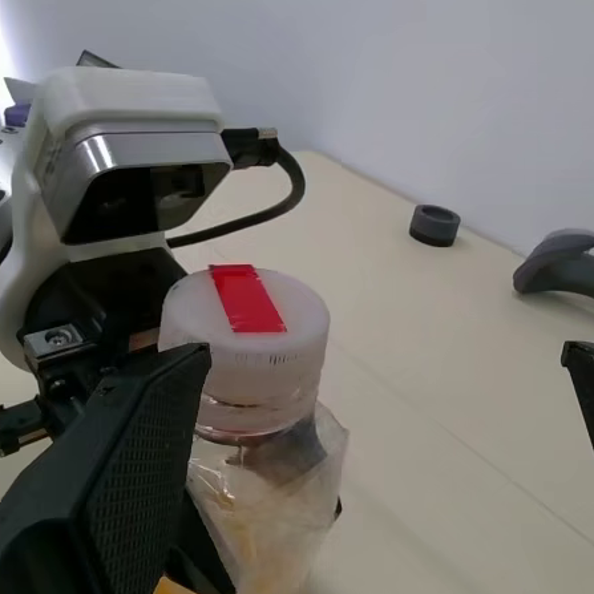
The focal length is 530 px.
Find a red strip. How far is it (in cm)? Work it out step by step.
Location: (249, 299)
Edge pixels: (224, 308), (268, 291)
Span in the image = √((268 − 224)² + (308 − 291)²) = 47 px
True span ≈ 1.3 cm
Distance = focal length × true span / span in the image = 530 × 1.3 / 47 = 14.7 cm
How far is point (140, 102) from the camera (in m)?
0.125
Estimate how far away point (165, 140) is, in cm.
12.8
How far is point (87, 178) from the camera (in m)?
0.119
